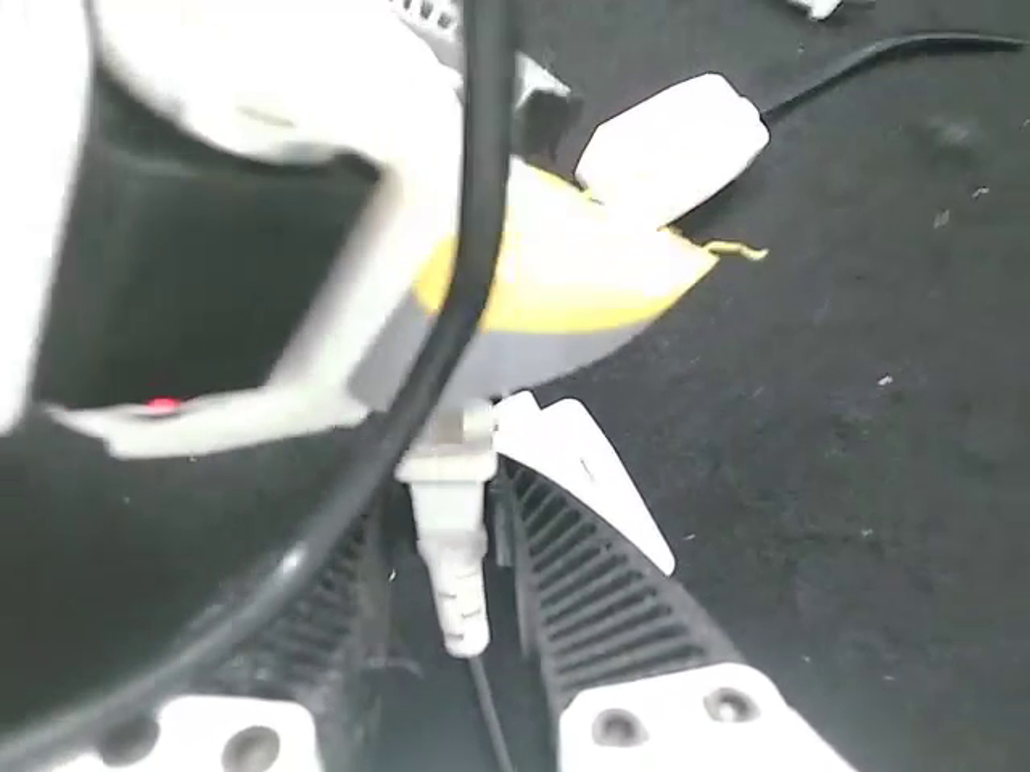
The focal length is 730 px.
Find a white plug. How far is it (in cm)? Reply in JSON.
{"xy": [667, 153], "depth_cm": 19.3}
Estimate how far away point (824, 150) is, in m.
0.231
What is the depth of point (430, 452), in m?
0.108
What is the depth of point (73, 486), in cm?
17.0
